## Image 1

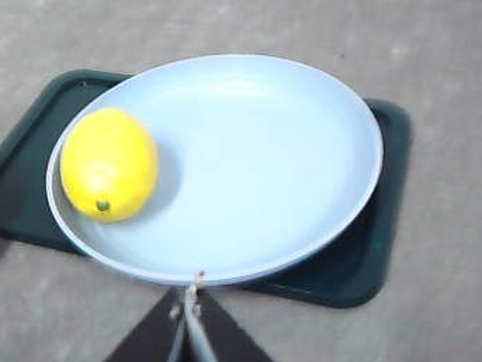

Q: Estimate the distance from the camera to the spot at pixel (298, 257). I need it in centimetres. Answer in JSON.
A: {"estimate_cm": 31.5}
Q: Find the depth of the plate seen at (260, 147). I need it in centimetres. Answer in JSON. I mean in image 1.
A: {"estimate_cm": 40.6}
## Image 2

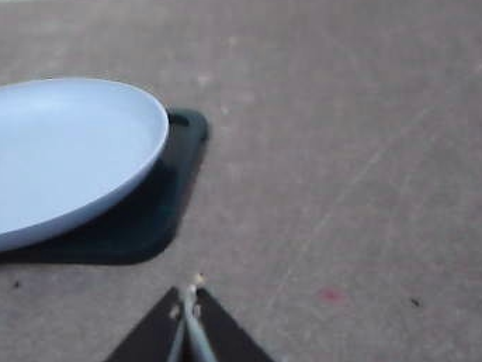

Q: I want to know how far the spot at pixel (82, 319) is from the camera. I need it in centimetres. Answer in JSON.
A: {"estimate_cm": 29.9}
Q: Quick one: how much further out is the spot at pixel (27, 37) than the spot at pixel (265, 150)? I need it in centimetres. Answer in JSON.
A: {"estimate_cm": 22.9}
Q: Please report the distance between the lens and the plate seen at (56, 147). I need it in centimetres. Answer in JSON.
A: {"estimate_cm": 41.7}
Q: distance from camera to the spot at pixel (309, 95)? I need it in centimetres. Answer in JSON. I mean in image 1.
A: {"estimate_cm": 42.3}
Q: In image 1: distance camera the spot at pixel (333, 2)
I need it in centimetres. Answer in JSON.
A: {"estimate_cm": 54.6}
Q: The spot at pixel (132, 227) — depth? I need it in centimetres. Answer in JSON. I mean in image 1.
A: {"estimate_cm": 36.8}
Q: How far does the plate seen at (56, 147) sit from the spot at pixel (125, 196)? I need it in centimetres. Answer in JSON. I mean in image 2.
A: {"estimate_cm": 7.8}
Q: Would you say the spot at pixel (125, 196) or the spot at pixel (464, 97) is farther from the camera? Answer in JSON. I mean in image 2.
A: {"estimate": "spot at pixel (464, 97)"}
